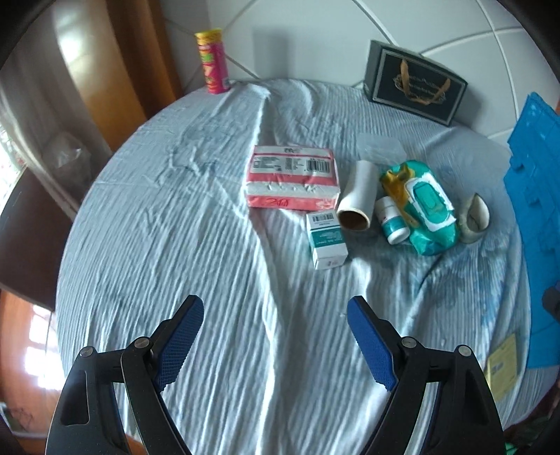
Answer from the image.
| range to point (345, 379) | 19.0 centimetres. |
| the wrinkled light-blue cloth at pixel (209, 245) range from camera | 27.6 centimetres. |
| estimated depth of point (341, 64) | 47.2 centimetres. |
